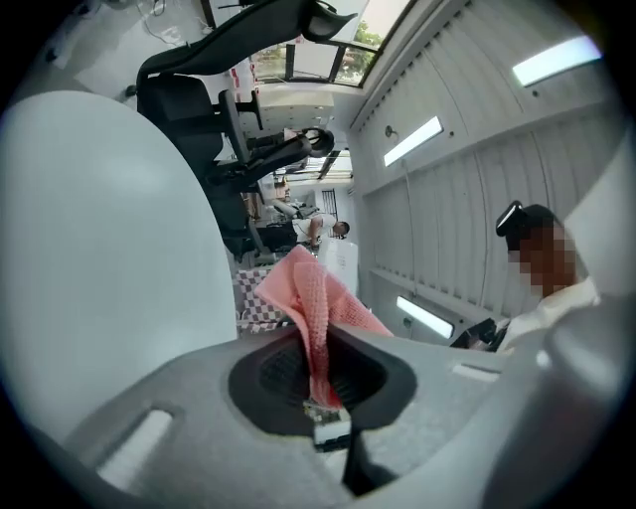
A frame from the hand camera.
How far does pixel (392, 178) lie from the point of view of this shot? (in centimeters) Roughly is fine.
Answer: about 272 centimeters
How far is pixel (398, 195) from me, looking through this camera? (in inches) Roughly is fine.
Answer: about 106 inches
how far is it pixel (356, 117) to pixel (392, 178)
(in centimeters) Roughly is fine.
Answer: about 213 centimeters
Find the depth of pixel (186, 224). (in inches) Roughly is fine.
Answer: about 8 inches
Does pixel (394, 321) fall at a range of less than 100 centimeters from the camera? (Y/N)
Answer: N
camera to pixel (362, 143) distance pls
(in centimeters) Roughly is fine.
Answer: about 347 centimeters
